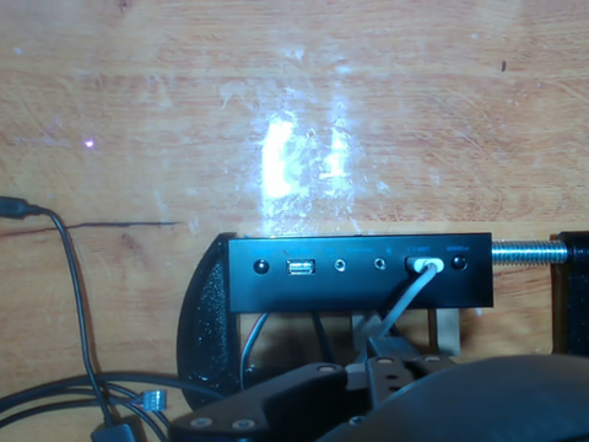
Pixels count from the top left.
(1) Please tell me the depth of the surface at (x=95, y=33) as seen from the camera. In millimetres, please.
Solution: Somewhere near 392 mm.
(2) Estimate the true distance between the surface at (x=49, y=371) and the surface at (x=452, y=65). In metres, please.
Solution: About 0.354 m, straight-line.
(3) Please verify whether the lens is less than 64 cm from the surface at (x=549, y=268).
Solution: yes
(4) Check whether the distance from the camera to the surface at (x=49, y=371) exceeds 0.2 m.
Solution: yes
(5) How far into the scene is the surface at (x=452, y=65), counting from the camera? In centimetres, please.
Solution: Looks like 39.4 cm.
